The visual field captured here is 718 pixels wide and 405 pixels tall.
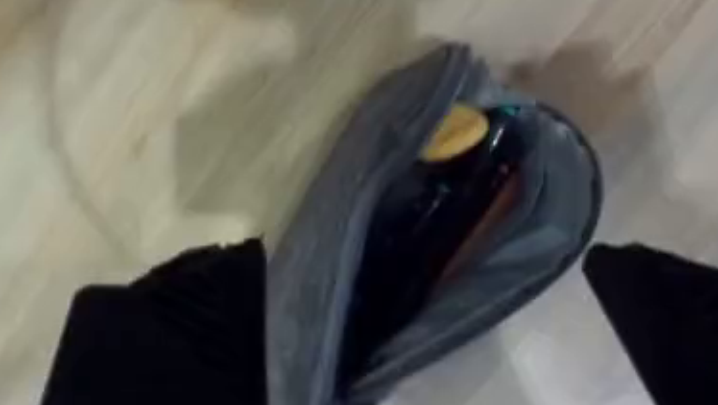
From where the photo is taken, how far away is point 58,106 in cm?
35.6

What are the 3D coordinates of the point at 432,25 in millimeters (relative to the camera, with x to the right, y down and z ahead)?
(37, -92, 372)

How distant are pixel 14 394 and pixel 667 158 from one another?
1.267 ft

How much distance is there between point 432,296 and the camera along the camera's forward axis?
0.337 m

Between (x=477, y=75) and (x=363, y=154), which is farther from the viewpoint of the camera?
(x=477, y=75)

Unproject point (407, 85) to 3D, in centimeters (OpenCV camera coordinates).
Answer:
(2.1, -5.3, 32.2)

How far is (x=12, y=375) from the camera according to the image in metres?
0.380

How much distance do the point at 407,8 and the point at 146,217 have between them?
0.178 m

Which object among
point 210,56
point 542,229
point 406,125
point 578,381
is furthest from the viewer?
point 578,381

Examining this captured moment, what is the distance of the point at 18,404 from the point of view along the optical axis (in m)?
0.383

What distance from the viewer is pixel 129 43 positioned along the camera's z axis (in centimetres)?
35.5

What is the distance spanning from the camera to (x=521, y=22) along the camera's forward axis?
37.7cm

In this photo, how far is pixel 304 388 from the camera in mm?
303

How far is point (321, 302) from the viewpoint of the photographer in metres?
0.301

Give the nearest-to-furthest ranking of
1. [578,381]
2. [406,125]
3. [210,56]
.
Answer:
[406,125]
[210,56]
[578,381]

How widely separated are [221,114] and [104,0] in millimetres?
84

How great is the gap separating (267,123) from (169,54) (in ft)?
0.207

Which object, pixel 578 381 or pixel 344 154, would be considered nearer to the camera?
pixel 344 154

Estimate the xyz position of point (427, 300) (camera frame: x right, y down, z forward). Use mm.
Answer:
(32, 46, 338)

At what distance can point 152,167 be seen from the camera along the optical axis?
1.207 feet

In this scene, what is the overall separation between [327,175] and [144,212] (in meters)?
0.108

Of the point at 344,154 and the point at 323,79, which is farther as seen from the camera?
the point at 323,79

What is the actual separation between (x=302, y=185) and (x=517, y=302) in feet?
0.429
